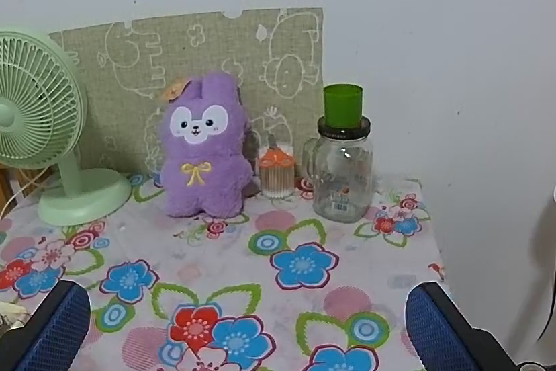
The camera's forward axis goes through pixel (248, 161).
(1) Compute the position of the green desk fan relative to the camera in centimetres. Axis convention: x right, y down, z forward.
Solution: [-30.0, -9.8, 48.6]
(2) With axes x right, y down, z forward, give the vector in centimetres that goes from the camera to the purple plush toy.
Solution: [-5.7, -0.2, 59.7]
